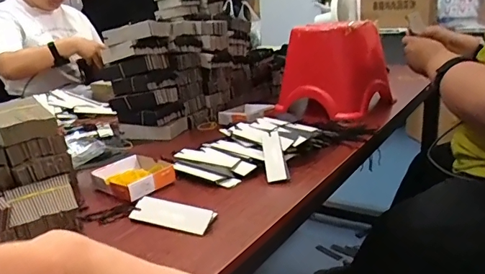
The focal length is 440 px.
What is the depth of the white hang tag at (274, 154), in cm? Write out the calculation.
Edges: (271, 132), (279, 181)
Physical size ≈ 8.9 cm
Size in pixels = √((279 - 271)² + (181 - 132)²) = 50 px
Distance = focal length · physical size / size in pixels = 440 · 8.9 / 50 = 78.3 cm
